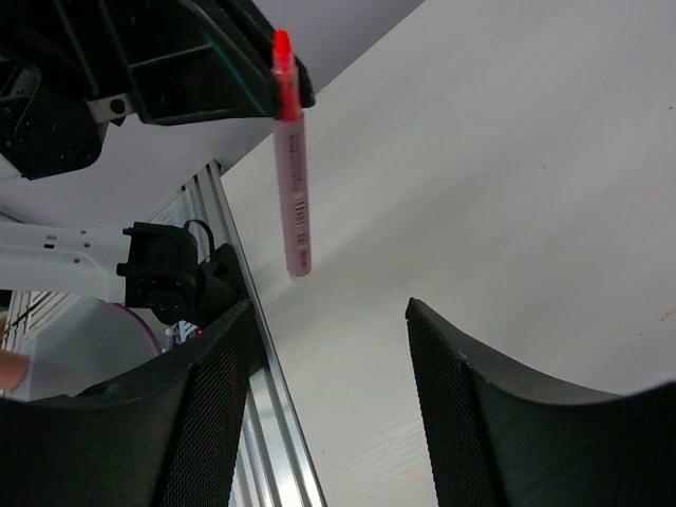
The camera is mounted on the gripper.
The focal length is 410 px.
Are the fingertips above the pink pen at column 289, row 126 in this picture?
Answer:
no
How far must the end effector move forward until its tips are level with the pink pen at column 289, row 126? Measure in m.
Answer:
0.039 m
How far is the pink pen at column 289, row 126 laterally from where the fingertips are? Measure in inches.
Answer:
0.5 in left
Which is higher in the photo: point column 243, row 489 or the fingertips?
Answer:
the fingertips
